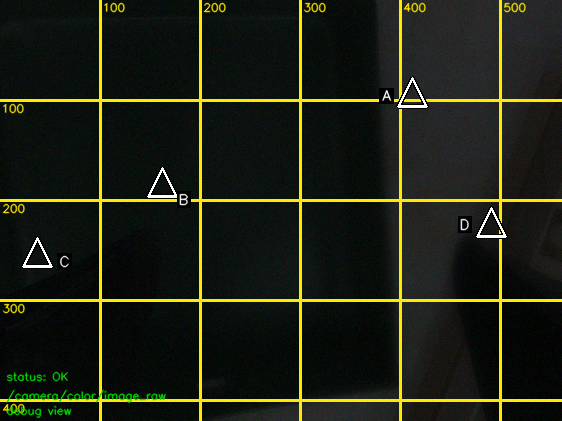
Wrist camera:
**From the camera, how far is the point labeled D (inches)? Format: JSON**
{"answer_in": 12.5}

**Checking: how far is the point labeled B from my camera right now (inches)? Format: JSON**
{"answer_in": 11.0}

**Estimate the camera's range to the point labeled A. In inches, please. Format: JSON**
{"answer_in": 12.0}

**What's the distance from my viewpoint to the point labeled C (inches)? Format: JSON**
{"answer_in": 10.6}

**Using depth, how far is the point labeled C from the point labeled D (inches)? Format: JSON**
{"answer_in": 10.4}

